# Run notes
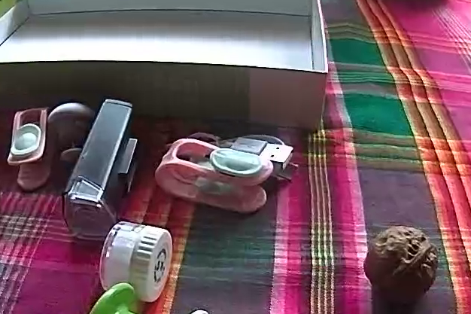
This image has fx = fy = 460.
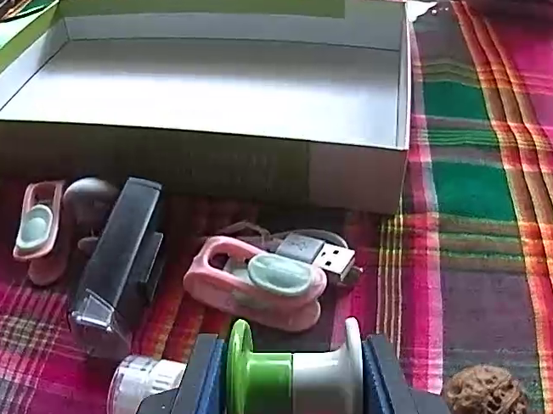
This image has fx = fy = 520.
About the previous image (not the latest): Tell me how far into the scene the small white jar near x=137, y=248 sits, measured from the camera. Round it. 16 centimeters
